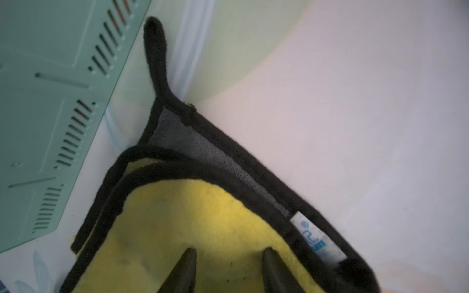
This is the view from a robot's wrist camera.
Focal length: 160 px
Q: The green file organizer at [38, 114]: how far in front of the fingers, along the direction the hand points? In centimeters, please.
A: ~2.8 cm
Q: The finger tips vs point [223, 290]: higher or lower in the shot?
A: higher
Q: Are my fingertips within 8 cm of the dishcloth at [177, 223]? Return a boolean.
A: true
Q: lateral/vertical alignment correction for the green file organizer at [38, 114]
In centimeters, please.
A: left by 10.7 cm / up by 6.6 cm
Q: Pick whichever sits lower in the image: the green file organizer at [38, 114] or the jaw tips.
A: the jaw tips
